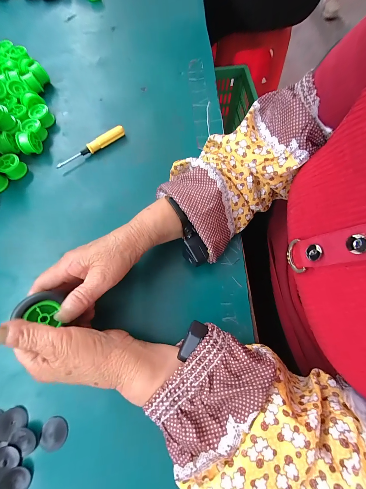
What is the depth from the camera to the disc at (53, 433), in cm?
22.0
